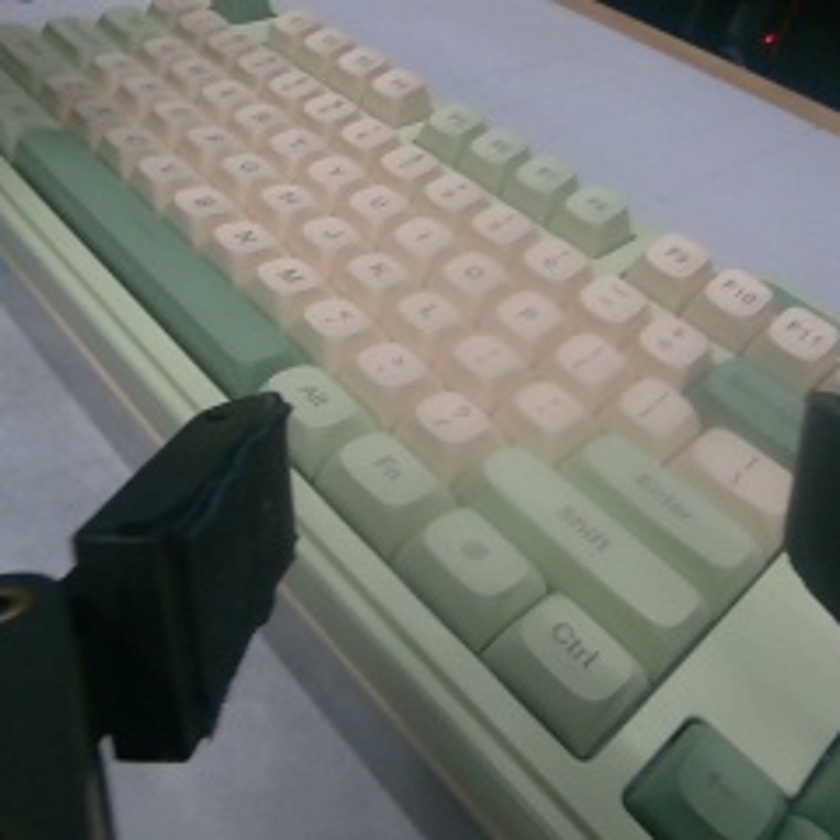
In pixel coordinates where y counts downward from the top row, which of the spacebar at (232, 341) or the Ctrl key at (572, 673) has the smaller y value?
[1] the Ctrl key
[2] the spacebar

2

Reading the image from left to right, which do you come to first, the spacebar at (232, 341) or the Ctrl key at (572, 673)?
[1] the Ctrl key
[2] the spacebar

2

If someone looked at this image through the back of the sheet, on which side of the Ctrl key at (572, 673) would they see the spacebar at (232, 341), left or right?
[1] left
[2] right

2

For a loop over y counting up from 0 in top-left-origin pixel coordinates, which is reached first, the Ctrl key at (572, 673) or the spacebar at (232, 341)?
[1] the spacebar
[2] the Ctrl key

1

